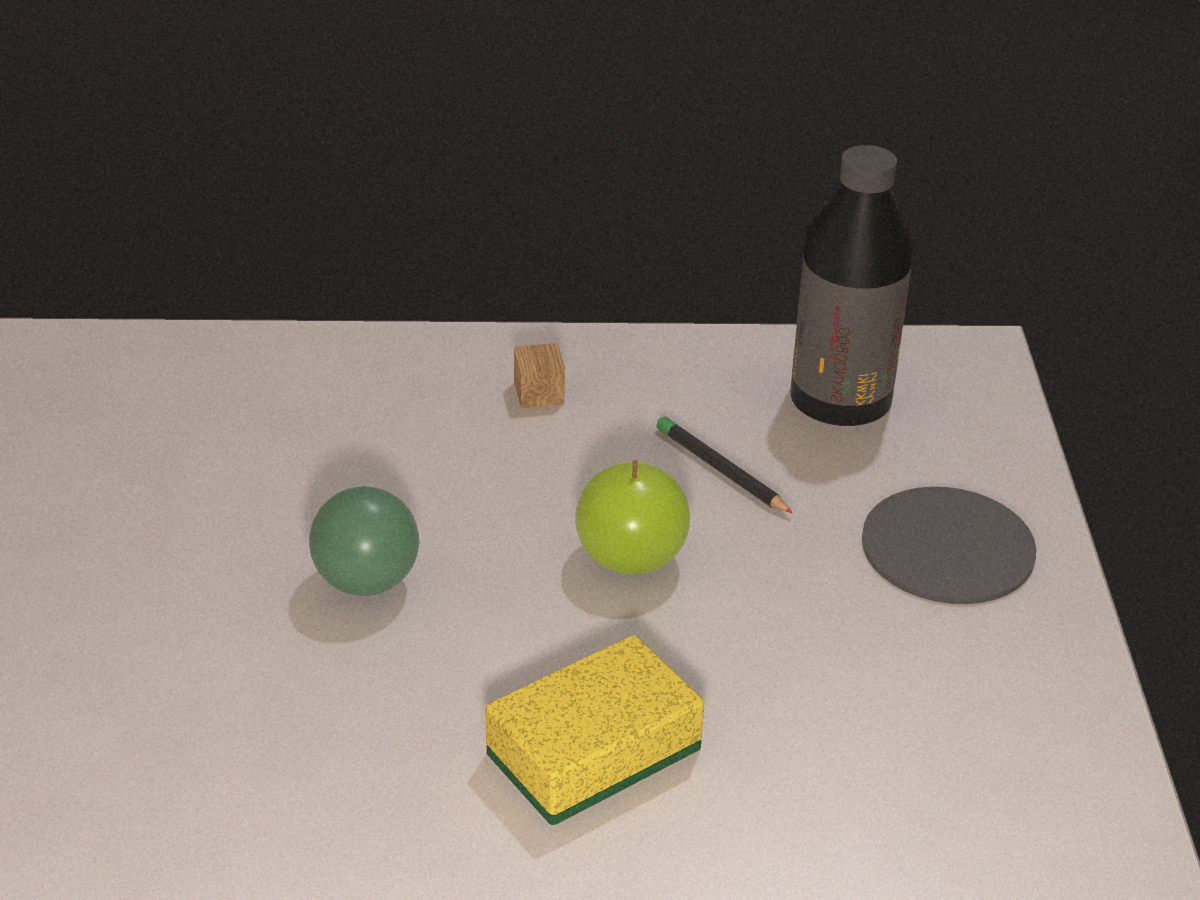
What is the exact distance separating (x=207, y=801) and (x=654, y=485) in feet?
0.908

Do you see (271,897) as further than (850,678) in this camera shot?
No

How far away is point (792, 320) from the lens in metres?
2.536

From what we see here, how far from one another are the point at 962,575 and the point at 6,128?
2177 millimetres

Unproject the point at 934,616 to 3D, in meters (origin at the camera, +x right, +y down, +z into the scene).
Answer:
(0.174, 0.087, 1.036)

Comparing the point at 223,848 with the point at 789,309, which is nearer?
the point at 223,848

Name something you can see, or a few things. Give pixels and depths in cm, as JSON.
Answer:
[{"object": "bottle", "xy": [853, 295], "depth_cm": 110.9}, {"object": "cube", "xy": [539, 375], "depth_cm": 115.9}]

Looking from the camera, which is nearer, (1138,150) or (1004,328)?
(1004,328)

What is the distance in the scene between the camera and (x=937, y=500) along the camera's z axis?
1.105m

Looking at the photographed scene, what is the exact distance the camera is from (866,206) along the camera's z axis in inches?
42.96

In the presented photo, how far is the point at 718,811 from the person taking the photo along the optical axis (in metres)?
0.926

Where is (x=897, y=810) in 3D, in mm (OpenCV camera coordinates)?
(139, 168, 929)

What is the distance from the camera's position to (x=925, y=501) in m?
1.104

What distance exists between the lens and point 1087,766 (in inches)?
37.55

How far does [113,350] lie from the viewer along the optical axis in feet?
3.965

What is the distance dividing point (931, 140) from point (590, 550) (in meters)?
2.010

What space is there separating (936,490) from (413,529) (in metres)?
0.299

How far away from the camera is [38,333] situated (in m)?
1.221
